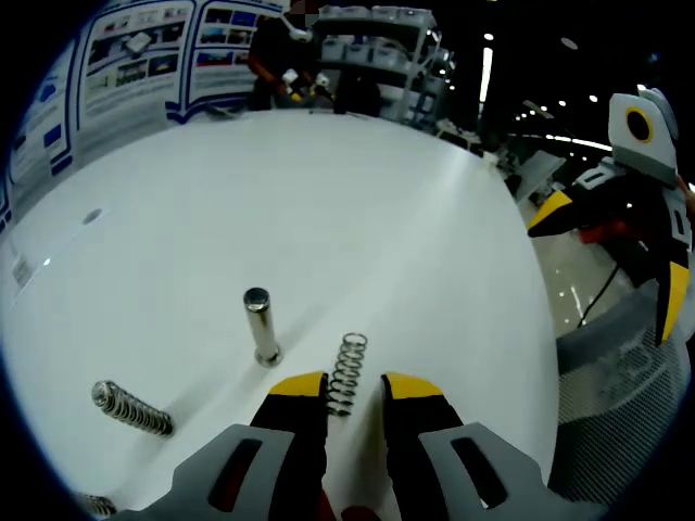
distance from the pin located at column 257, row 323 to the spring located at column 348, row 370: 6.5 cm
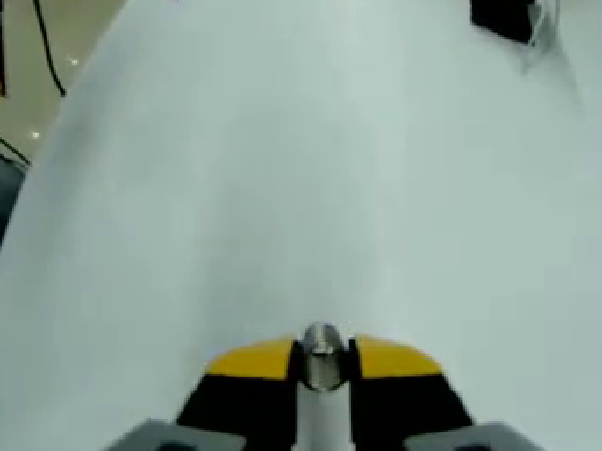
distance from the spot at column 141, row 139 to the spot at column 278, row 225: 12.6 cm
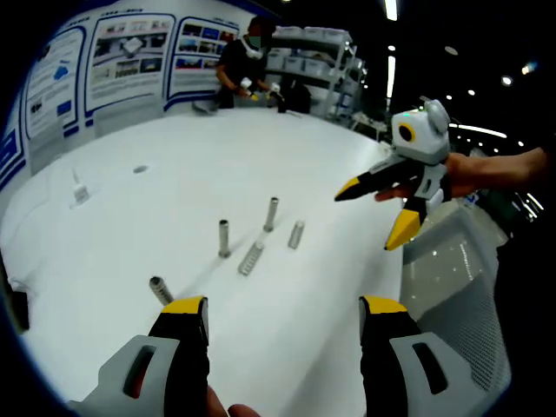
distance from the sprung pin located at column 158, row 289 to the spot at column 154, row 82: 223.8 cm
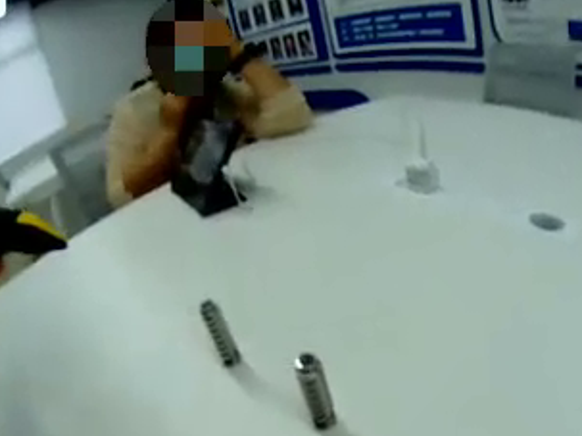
distance from the spot at column 371, row 356 to the spring located at column 219, row 331: 11.3 cm
